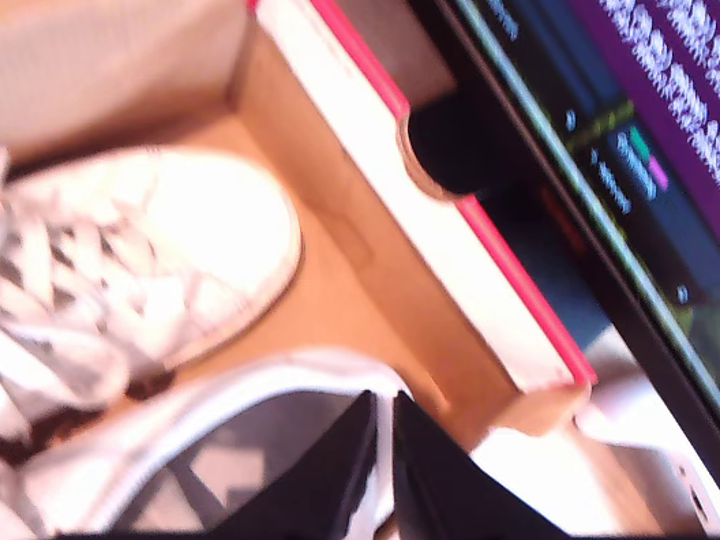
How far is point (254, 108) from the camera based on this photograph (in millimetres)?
314

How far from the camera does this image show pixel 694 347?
24.2cm

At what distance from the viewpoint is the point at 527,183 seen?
0.853 ft

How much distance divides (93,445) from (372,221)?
0.150 m

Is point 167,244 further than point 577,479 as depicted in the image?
No

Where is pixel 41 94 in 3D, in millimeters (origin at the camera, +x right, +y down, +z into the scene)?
(-115, -63, 229)

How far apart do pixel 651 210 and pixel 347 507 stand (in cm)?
18.9

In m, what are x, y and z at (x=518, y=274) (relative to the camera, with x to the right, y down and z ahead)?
(0.060, 0.002, 0.234)

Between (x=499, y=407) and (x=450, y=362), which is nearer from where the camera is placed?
(x=499, y=407)

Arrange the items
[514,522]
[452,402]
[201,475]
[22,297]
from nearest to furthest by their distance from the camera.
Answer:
[514,522] → [22,297] → [201,475] → [452,402]

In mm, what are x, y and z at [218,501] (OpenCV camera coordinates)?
(-63, 103, 278)

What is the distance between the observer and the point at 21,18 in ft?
0.630

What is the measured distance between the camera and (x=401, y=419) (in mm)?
113

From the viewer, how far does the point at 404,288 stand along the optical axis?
298mm

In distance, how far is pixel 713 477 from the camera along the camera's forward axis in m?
0.264

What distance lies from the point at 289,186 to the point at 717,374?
0.709 feet

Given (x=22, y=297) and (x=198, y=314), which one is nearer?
(x=22, y=297)

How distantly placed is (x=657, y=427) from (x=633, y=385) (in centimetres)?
2.6

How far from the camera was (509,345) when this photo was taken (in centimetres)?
25.2

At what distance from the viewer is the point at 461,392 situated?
309 mm

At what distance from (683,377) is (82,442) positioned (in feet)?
0.739

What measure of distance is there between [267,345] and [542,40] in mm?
182

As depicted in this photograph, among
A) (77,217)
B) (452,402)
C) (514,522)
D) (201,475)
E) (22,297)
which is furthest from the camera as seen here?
(452,402)
